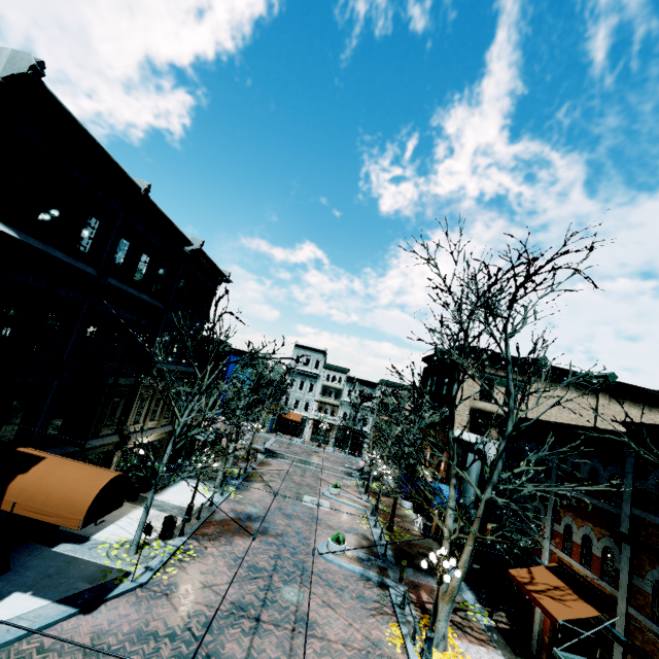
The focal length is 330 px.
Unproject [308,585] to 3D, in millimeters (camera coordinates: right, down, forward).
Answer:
(-930, 11272, 14516)

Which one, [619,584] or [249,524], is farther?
[249,524]

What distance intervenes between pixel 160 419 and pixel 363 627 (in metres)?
14.7

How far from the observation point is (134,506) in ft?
56.9

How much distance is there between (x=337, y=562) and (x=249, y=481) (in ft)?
37.7

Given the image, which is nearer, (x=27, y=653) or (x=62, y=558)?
(x=27, y=653)

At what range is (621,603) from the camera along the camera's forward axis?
1012 cm

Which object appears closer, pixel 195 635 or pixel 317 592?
pixel 195 635

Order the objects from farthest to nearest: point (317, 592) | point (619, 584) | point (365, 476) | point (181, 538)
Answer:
point (365, 476)
point (181, 538)
point (317, 592)
point (619, 584)

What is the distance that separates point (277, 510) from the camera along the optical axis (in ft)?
71.6

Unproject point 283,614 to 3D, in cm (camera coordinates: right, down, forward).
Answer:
(-172, 1068, 1236)

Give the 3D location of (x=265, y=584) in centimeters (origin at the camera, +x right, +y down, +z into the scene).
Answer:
(-270, 1071, 1384)

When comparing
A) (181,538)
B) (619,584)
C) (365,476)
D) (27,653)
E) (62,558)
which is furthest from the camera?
(365,476)

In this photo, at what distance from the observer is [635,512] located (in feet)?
33.9

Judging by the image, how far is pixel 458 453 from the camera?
22.8 meters

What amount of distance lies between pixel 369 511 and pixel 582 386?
18598 millimetres

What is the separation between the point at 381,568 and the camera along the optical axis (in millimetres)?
17297

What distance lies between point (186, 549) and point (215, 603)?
3.71 meters

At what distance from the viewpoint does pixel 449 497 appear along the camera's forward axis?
13961mm

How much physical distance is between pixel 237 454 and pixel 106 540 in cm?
1897

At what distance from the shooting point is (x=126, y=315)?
14.9 meters

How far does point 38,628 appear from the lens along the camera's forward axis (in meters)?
9.23

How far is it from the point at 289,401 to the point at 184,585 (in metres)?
39.3
